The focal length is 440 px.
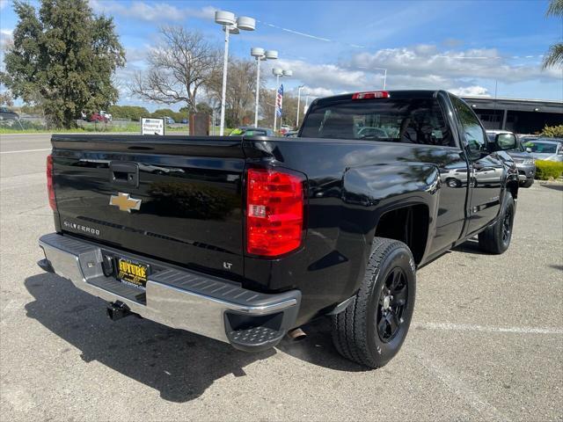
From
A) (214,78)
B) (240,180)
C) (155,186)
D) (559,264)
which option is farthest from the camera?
(214,78)

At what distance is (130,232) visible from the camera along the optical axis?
2.83 meters

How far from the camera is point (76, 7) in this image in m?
40.8

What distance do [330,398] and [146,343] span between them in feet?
4.88

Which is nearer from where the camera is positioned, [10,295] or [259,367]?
[259,367]

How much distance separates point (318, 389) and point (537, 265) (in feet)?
13.5

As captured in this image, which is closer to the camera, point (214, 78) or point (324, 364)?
point (324, 364)

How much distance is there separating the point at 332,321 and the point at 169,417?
112cm

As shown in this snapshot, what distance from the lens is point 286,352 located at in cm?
330

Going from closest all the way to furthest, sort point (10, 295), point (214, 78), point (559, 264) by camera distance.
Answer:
point (10, 295), point (559, 264), point (214, 78)

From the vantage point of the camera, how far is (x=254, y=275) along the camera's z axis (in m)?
2.24

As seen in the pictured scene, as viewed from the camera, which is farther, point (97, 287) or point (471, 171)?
point (471, 171)

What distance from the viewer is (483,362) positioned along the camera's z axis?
3.19 m

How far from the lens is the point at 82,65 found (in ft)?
138

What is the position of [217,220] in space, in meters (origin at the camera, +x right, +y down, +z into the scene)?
(-0.34, 0.05, 2.33)

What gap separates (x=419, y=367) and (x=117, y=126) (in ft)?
175

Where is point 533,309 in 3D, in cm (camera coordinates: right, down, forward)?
(239, 93, 420)

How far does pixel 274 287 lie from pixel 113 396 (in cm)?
134

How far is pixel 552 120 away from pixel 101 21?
54.1m

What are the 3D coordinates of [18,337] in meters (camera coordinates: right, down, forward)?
(-2.02, 0.97, 3.40)

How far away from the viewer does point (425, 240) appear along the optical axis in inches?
138

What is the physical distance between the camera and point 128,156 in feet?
9.00

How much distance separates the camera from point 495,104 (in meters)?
54.1
